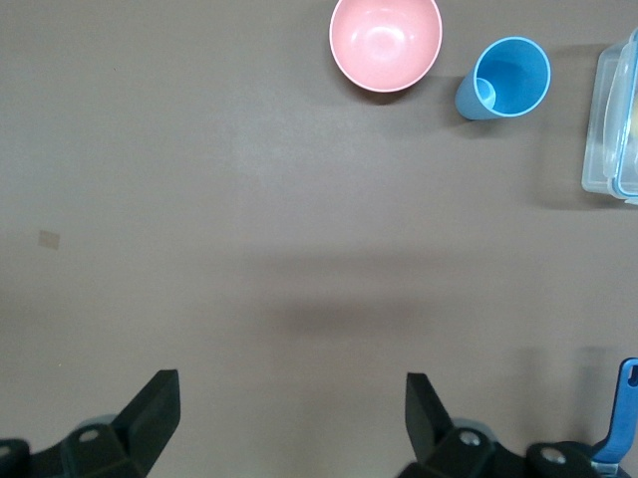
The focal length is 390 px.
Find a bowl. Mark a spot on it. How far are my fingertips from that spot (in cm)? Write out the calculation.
Where the fingertips would meet: at (296, 380), depth ≈ 16.4 cm
Bowl: at (384, 40), depth ≈ 50.2 cm
Forward = object depth − fingertip depth = 50.2 − 16.4 = 33.8 cm
Right of the fingertips ≈ 9.3 cm
Down from the fingertips ≈ -32.2 cm
Distance = √(forward² + right² + down²) = √(33.8² + 9.3² + (-32.2)²) = 47.6 cm
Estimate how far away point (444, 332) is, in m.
0.569
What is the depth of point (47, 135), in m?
0.538
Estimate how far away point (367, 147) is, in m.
0.535
